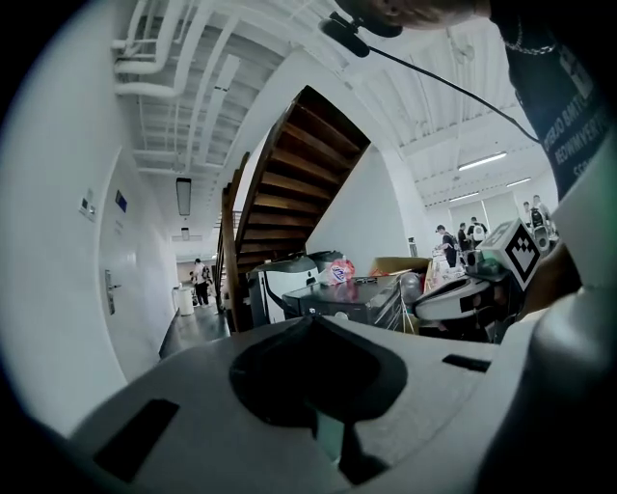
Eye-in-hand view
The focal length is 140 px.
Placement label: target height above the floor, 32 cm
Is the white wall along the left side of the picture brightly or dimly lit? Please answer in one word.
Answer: Brightly.
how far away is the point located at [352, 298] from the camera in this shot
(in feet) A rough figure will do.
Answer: 2
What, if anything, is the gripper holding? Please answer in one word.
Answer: Nothing.
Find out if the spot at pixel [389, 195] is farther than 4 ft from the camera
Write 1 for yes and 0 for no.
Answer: 1
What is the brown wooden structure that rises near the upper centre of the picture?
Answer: It is a staircase seen from below.
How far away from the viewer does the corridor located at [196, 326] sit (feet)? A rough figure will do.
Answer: 8
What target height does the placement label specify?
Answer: The label specifies a target height of 32 cm above the floor.
